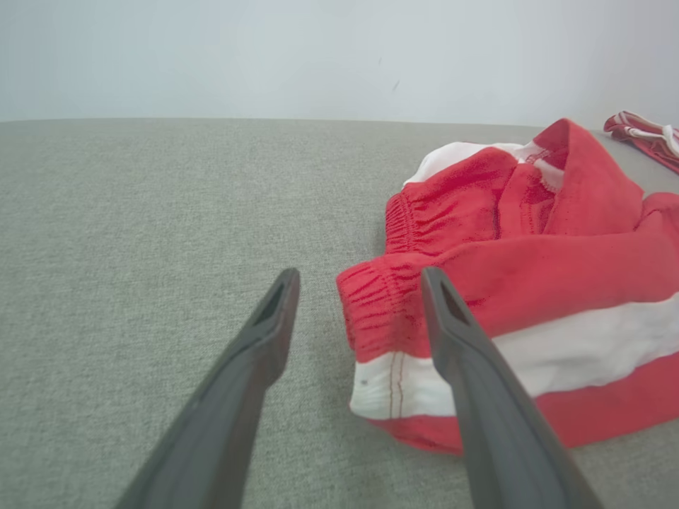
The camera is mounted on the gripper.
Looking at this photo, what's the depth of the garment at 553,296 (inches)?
5.0 inches.
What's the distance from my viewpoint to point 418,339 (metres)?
0.112 metres.
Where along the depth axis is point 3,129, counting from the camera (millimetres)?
309 millimetres.
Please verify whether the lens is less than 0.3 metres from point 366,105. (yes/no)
No.
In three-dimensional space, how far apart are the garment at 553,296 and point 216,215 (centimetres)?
19.4 centimetres.
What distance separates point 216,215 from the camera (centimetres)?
22.5 centimetres.
